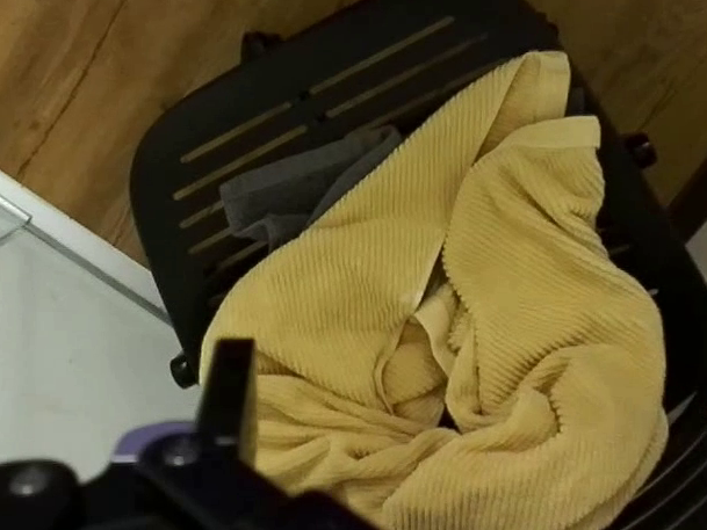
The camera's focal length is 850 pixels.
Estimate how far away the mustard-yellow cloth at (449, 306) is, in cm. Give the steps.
Actual span ≈ 33.5 cm
Opposite edges: (350, 191), (622, 507)
Apparent span = √((622 − 350)² + (507 − 191)²) = 417 px
Distance from the camera = focal length × actual span / apparent span = 850 × 33.5 / 417 = 68.3 cm
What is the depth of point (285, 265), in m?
0.729
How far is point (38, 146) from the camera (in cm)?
128.0
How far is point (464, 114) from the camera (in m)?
0.729
